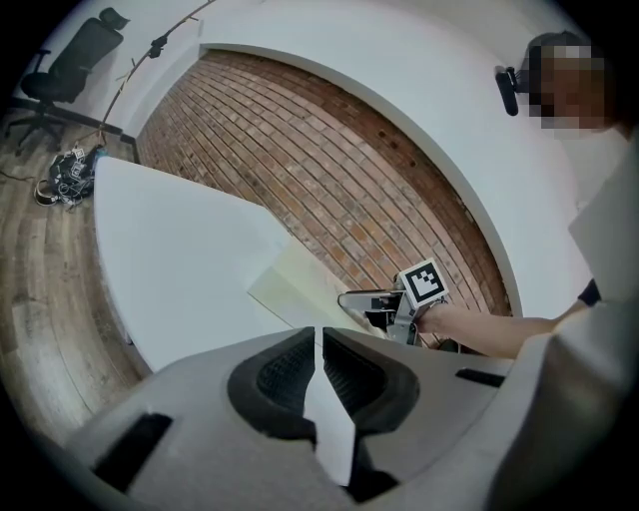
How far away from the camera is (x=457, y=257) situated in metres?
0.554

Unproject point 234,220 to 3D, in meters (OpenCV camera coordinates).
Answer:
(-0.199, -0.077, 0.327)

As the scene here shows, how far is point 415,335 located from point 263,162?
2.778ft

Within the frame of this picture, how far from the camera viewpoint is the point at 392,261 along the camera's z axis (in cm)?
60.3

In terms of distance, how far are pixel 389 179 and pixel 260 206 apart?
0.566 meters

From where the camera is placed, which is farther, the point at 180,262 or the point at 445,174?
the point at 445,174

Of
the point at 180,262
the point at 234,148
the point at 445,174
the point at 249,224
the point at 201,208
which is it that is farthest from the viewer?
the point at 234,148

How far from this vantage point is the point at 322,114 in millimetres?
584

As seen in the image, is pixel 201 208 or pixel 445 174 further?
pixel 445 174

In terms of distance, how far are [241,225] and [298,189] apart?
37.7 cm

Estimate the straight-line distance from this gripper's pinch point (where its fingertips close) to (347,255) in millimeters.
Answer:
532

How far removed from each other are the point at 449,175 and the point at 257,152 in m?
0.883

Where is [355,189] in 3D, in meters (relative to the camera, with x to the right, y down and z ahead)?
(0.159, -0.267, 0.599)

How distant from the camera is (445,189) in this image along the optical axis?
536 mm

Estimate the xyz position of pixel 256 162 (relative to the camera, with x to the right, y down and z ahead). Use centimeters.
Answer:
(-30.5, -44.6, 65.0)

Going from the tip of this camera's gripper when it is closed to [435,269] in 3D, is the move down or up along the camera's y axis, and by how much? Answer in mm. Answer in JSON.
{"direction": "up", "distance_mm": 25}

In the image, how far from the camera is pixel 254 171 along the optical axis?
2.151 feet

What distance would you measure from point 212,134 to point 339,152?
81.2cm

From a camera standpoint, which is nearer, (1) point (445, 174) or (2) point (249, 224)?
(2) point (249, 224)

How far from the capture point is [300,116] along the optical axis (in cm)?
60.0

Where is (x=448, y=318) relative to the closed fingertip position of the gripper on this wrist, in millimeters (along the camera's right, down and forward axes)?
(213, 60, 86)

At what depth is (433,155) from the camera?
0.460 meters

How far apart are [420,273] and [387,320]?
0.359 ft

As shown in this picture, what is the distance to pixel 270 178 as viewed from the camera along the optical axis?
25.47 inches

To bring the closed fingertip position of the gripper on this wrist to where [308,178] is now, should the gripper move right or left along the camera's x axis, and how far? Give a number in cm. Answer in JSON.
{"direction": "left", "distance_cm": 5.2}

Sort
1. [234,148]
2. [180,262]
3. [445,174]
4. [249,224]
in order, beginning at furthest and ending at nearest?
[234,148], [445,174], [249,224], [180,262]

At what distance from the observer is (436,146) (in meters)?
0.413
